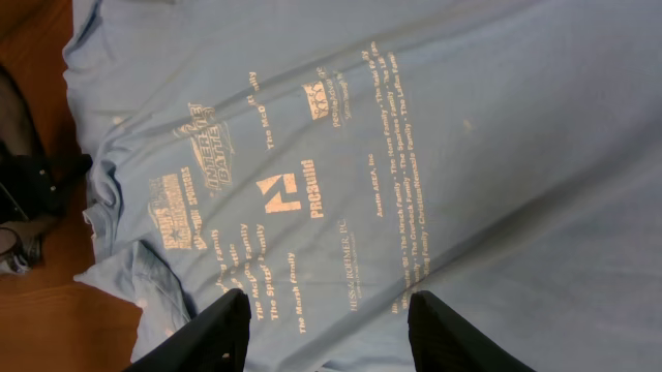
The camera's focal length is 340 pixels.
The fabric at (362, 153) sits 21.3 centimeters from the gripper's fingertips.
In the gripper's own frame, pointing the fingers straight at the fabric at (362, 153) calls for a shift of 2.9 centimeters right and 2.7 centimeters down.
